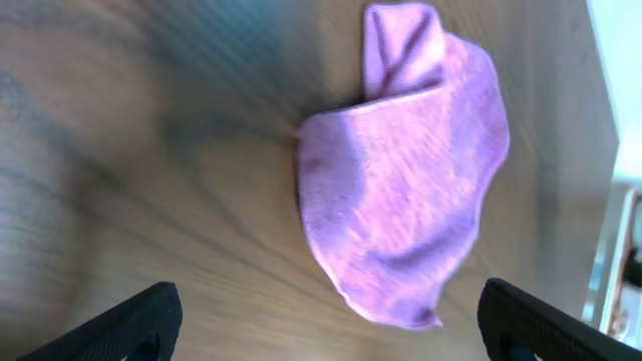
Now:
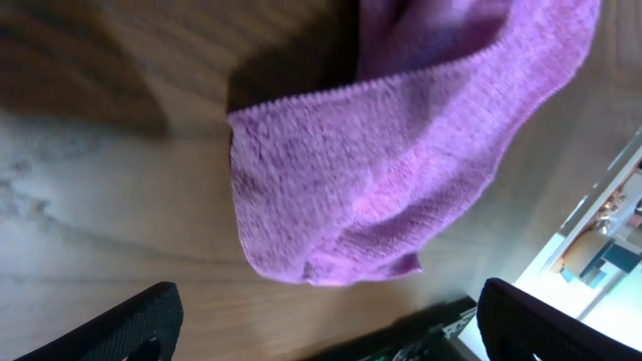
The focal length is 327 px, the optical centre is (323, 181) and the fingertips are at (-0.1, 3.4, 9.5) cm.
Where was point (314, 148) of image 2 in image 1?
[353, 140]
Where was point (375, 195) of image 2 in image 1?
[388, 216]
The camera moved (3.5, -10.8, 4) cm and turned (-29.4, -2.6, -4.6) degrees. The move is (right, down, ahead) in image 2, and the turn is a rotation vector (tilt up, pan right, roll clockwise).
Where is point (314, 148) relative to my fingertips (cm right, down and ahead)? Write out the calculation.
In image 1: (353, 140)
Lens distortion: small
Without the rotation = (353, 140) rotated by (29.4, 2.6, 4.6) degrees = (389, -58)
Disparity in y = -58 - 148 = -206 px
Pixels from centre = -58 - 181 = -239 px
Depth = (focal length * move down - pixels from centre * move ahead) / disparity = (327 * (-10.8) - (-239) * 4) / (-206) = (-3531.6 - (-956)) / (-206) = -2575.6 / (-206) = 12.5 cm
Right of the camera = (x - centre x) * depth / focal length = (314 - 323) * 12.5 / 327 = -0.3 cm
Down from the camera = (y - centre y) * depth / focal length = (148 - 181) * 12.5 / 327 = -1.3 cm
Offset = (right, down, depth) - fingertips = (-0.3, -1.3, 12.5) - (-0.1, 3.4, 9.5) = (-0.2, -4.7, 3.0) cm
Between the fingers? no
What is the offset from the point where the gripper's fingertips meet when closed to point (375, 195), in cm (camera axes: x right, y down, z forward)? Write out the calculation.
In image 1: (388, 216)
Lens distortion: small
Without the rotation = (388, 216) rotated by (29.4, 2.6, 4.6) degrees = (414, 46)
Disparity in y = 46 - 195 = -149 px
Pixels from centre = 46 - 181 = -135 px
Depth = (focal length * move down - pixels from centre * move ahead) / disparity = (327 * (-10.8) - (-135) * 4) / (-149) = (-3531.6 - (-540)) / (-149) = -2991.6 / (-149) = 20.1 cm
Right of the camera = (x - centre x) * depth / focal length = (375 - 323) * 20.1 / 327 = 3.2 cm
Down from the camera = (y - centre y) * depth / focal length = (195 - 181) * 20.1 / 327 = 0.9 cm
Offset = (right, down, depth) - fingertips = (3.2, 0.9, 20.1) - (-0.1, 3.4, 9.5) = (3.3, -2.5, 10.6) cm
Between the fingers? no
